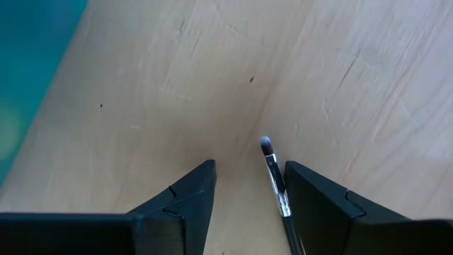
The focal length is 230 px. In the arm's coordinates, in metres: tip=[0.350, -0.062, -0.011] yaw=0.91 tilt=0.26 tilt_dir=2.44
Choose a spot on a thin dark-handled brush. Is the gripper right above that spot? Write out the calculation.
Thin dark-handled brush: pixel (274, 176)
Spot straight below the gripper: (249, 169)
Gap right in the image ≈ 0.010 m
Gap up in the image ≈ -0.001 m
Image right, in the arm's axes = (cos(yaw), sin(yaw)) = (cos(0.91), sin(0.91)) = (0.614, 0.790)
Image up, in the arm's axes = (-sin(yaw), cos(yaw)) = (-0.790, 0.614)
Move = gap right * image right + gap up * image up = 0.010 * (0.614, 0.790) + (-0.001) * (-0.790, 0.614) = (0.007, 0.007) m
Goal = tip + move = (0.350, -0.062) + (0.007, 0.007) = (0.357, -0.055) m
Length of the move = sqrt(0.007^2 + 0.007^2) = 0.010 m
Lined up (within 0.02 m)? 0.010 < 0.02, so yes
